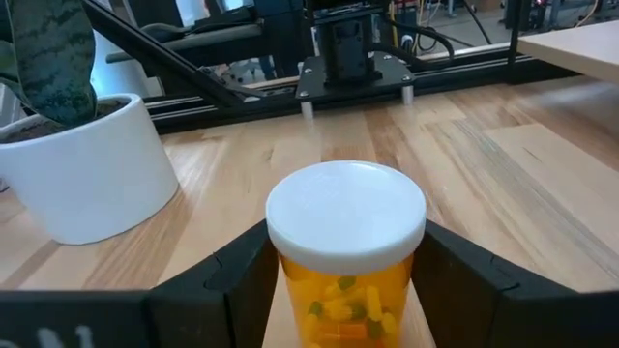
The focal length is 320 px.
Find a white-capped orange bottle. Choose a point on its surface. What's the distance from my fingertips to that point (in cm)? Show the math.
Where the fingertips would meet: at (341, 227), depth ~ 10.9 cm
White-capped orange bottle: at (345, 259), depth ~ 7.3 cm
Forward = object depth - fingertip depth = 7.3 - 10.9 = -3.6 cm
Right of the fingertips ~ -0.2 cm
Down from the fingertips ~ 0.1 cm
Distance = sqrt(forward**2 + right**2 + down**2) = sqrt((-3.6)**2 + (-0.2)**2 + 0.1**2) = 3.6 cm
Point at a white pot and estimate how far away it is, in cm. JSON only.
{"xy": [82, 169], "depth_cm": 18.9}
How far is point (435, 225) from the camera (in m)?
0.096
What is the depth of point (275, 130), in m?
0.330
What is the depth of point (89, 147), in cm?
18.6
